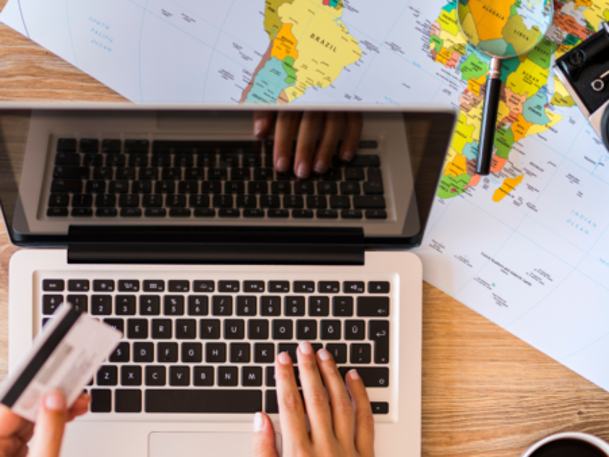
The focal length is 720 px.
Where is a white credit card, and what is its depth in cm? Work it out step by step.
Location: (58, 361)
Endpoints: (8, 406), (101, 322)
Size in the image = sqrt((101 - 8)**2 + (406 - 322)**2) = 125 px
Real size ~ 8.1 cm
Distance from the camera = focal length * real size / size in the image = 720 * 8.1 / 125 = 46.7 cm
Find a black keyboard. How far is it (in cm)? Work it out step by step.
Location: (224, 337)
Endpoints: (43, 321), (392, 331)
Size in the image = sqrt((392 - 43)**2 + (331 - 321)**2) = 349 px
Real size ~ 26.9 cm
Distance from the camera = focal length * real size / size in the image = 720 * 26.9 / 349 = 55.5 cm
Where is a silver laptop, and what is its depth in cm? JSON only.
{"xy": [212, 296], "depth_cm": 56.0}
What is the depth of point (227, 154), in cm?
49.1
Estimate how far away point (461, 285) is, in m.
0.580
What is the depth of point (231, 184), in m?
0.515
